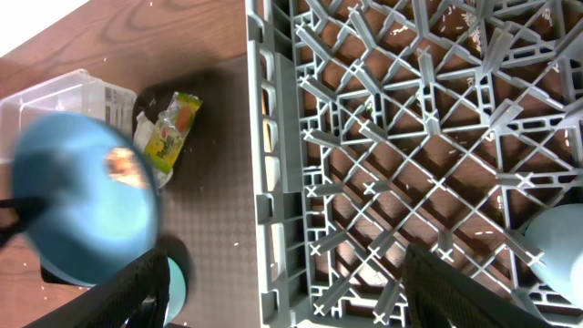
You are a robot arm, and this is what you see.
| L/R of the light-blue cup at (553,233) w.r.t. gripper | Right |
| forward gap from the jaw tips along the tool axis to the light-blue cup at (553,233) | 9.9 cm |
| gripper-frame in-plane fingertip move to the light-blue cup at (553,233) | Right: 18.9 cm, down: 6.2 cm |
